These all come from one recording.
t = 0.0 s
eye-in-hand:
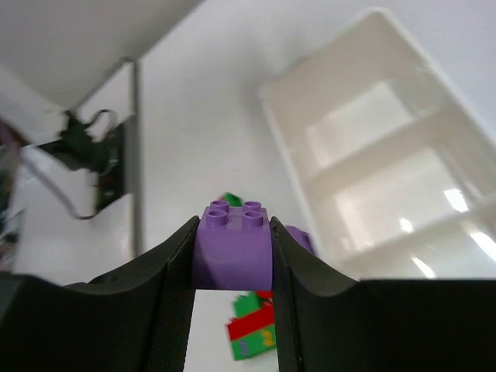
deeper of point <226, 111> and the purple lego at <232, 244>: point <226, 111>
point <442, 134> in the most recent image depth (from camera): 28.8 centimetres
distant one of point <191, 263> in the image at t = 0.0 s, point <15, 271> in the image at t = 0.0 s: point <15, 271> in the image at t = 0.0 s
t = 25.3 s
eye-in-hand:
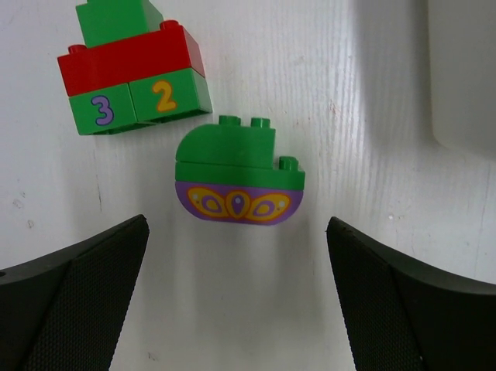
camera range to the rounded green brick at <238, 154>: 14.6 centimetres
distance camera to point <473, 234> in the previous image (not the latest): 25.9 centimetres
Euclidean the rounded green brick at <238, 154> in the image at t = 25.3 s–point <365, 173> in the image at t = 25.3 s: 7.7 centimetres
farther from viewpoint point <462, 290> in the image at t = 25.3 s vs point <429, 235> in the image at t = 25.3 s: point <429, 235> in the image at t = 25.3 s
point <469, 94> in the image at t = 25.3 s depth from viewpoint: 12.3 centimetres
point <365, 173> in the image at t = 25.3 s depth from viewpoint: 17.3 centimetres
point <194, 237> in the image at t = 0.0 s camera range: 12.3 centimetres
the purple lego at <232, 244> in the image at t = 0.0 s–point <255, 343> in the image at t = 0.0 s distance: 23.7 centimetres
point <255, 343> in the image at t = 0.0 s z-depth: 31.3 centimetres
